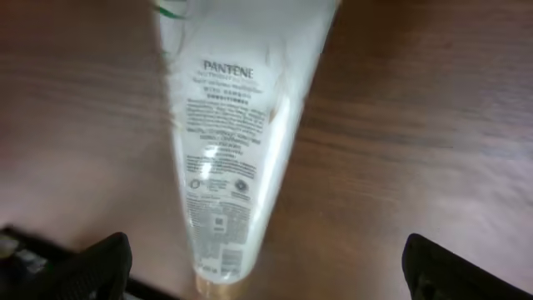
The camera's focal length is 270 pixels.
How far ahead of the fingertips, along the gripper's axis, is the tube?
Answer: 5.5 cm
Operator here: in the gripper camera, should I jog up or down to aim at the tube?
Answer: up
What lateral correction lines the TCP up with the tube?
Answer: left by 0.9 cm
